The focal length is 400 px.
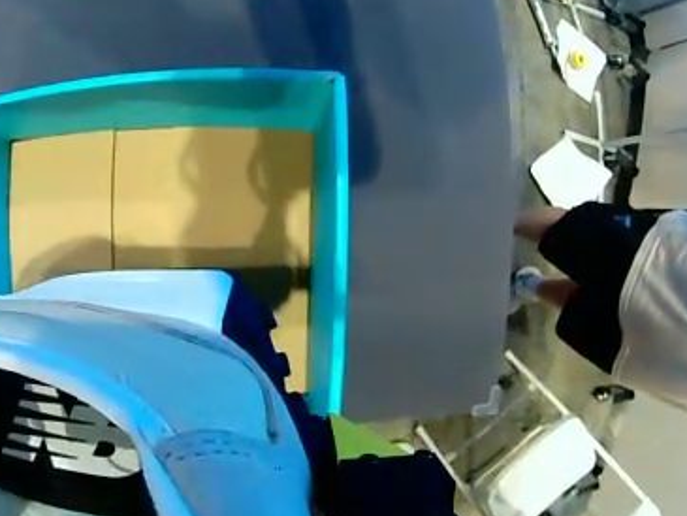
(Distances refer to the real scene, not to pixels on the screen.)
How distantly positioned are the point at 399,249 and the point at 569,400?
1.55m

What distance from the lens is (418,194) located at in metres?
0.43

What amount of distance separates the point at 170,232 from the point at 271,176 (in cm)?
12.0

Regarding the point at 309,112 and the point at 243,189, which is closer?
the point at 309,112

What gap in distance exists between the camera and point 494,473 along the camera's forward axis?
134.5 cm

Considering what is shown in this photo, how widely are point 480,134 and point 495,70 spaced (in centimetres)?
9.3

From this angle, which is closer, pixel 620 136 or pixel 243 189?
pixel 243 189

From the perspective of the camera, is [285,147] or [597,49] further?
[597,49]

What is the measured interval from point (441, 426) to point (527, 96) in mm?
1247

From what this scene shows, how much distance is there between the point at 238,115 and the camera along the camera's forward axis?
1.118ft

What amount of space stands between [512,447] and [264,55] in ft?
5.44

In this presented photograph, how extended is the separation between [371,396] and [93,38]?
53.2 cm

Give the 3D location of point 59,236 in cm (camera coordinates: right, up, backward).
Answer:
(-30.8, 2.5, -35.4)

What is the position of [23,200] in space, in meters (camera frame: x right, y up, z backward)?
(-0.359, 0.068, -0.340)

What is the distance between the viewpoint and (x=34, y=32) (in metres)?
0.32

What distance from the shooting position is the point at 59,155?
0.35 meters

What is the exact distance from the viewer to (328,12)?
1.277 ft

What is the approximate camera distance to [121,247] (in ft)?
1.22

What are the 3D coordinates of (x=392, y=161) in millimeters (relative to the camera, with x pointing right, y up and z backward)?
(54, 104, -417)

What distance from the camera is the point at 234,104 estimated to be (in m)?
0.31

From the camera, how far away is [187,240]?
383 mm

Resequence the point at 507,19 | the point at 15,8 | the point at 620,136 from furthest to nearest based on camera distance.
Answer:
1. the point at 620,136
2. the point at 507,19
3. the point at 15,8

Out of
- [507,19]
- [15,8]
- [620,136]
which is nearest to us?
[15,8]
